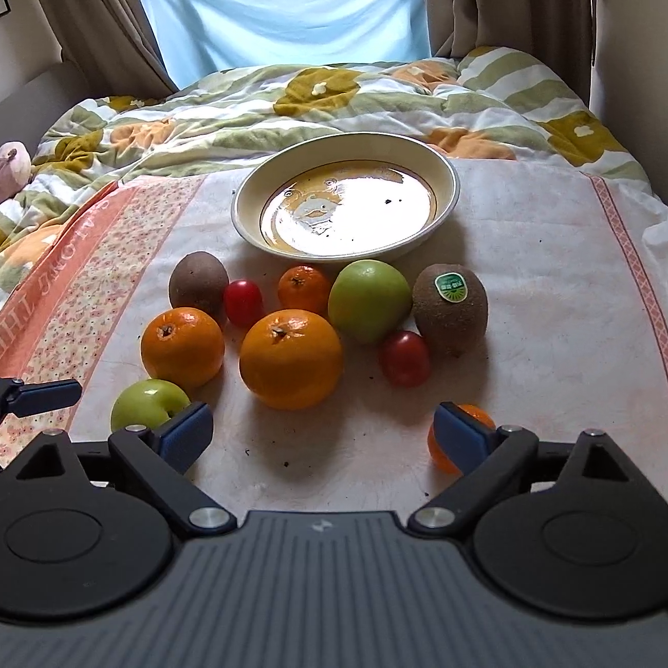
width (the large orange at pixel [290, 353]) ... 6 centimeters.
